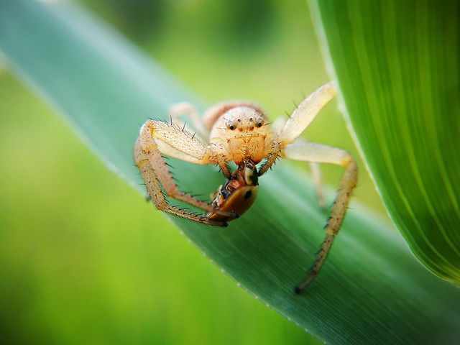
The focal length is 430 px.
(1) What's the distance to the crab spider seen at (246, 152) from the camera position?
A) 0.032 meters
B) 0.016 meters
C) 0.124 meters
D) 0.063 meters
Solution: A
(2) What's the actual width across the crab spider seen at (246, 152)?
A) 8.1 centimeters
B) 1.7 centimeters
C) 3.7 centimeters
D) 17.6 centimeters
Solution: B
